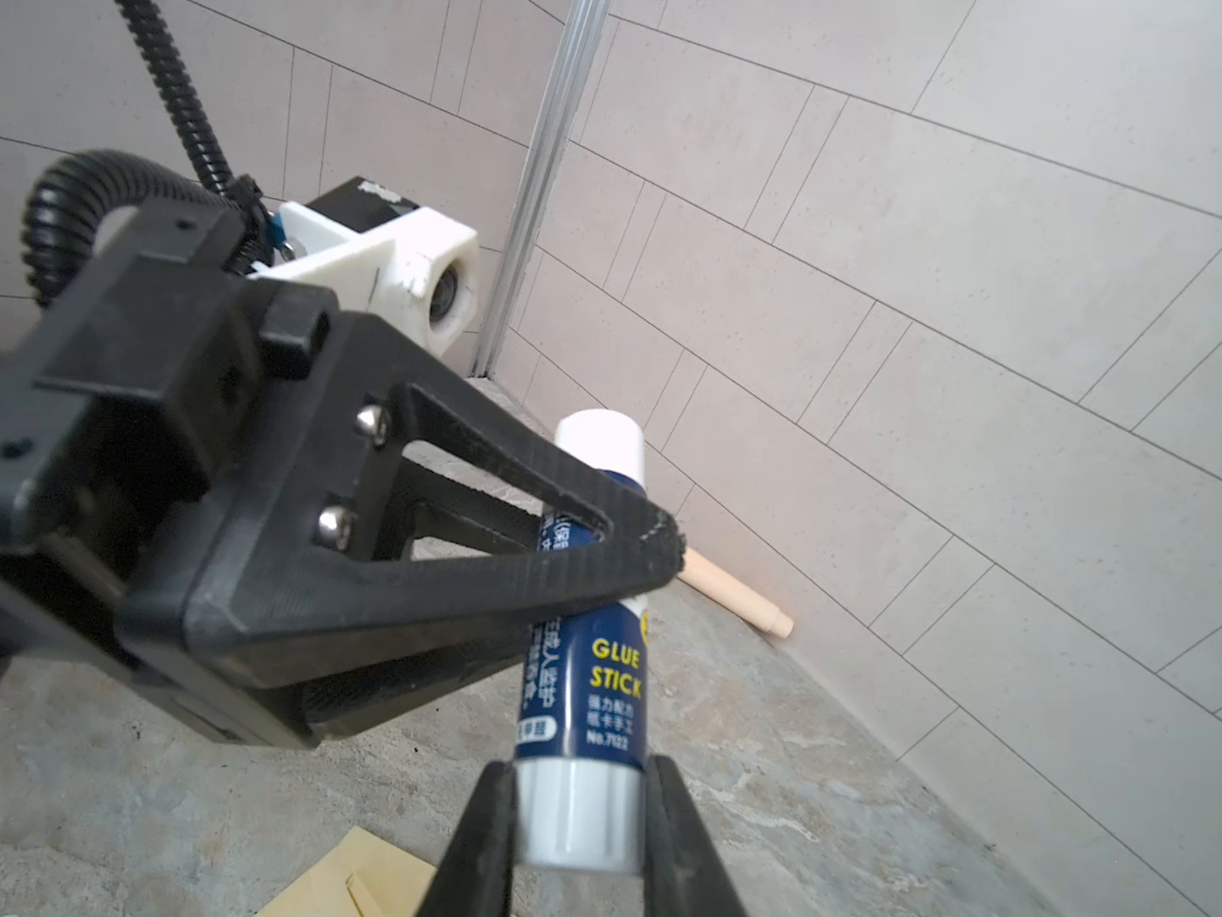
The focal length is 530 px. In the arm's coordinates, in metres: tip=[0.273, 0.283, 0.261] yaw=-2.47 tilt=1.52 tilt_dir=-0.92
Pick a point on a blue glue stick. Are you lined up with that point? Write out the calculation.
Blue glue stick: pixel (585, 678)
Spot straight below the gripper: (559, 794)
Error right in the image ≈ -0.001 m
Error up in the image ≈ 0.011 m
Image right, in the arm's axes = (cos(yaw), sin(yaw)) = (cos(-2.47), sin(-2.47)) = (-0.783, -0.622)
Image up, in the arm's axes = (-sin(yaw), cos(yaw)) = (0.622, -0.783)
Move = error right * image right + error up * image up = -0.001 * (-0.783, -0.622) + 0.011 * (0.622, -0.783) = (0.008, -0.008) m
Target = tip + move = (0.273, 0.283) + (0.008, -0.008) = (0.281, 0.275) m
Distance to move = sqrt(0.008^2 + (-0.008)^2) = 0.011 m
Lined up (within 0.02 m)? 0.011 < 0.02, so yes
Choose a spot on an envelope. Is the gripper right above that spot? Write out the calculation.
Envelope: pixel (343, 889)
Spot straight below the gripper: (559, 794)
Error right in the image ≈ -0.031 m
Error up in the image ≈ 0.088 m, after correcting for the viewing angle (in raw pixels, the point is below the landing spot)
Image right, in the arm's axes = (cos(yaw), sin(yaw)) = (cos(-2.47), sin(-2.47)) = (-0.783, -0.622)
Image up, in the arm's axes = (-sin(yaw), cos(yaw)) = (0.622, -0.783)
Move = error right * image right + error up * image up = -0.031 * (-0.783, -0.622) + 0.088 * (0.622, -0.783) = (0.079, -0.050) m
Target = tip + move = (0.273, 0.283) + (0.079, -0.050) = (0.352, 0.233) m
Distance to move = sqrt(0.079^2 + (-0.050)^2) = 0.093 m
Lined up (within 0.02 m)? 0.093 >= 0.02, so no
